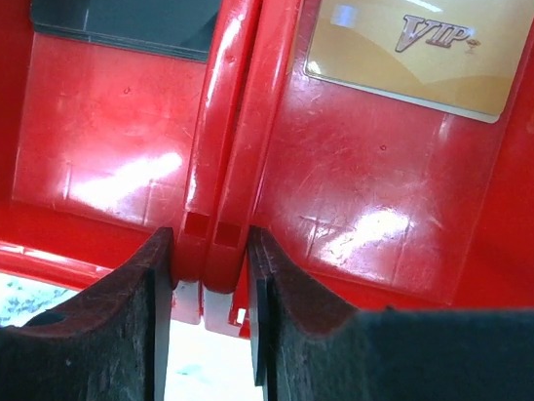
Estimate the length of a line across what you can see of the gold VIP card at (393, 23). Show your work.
Actual size ≈ 8.9 cm
Edges: (321, 5), (520, 55)
Size in pixels = √((520 − 321)² + (55 − 5)²) = 205 px
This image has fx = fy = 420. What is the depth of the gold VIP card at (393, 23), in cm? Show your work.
Distance from the camera = focal length × actual size / size in pixels = 420 × 8.9 / 205 = 18.2 cm
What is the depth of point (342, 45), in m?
0.19
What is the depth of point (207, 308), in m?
0.14
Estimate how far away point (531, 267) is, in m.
0.16
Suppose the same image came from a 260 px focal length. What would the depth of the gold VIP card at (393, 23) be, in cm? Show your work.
Distance from the camera = focal length × actual size / size in pixels = 260 × 8.9 / 205 = 11.3 cm
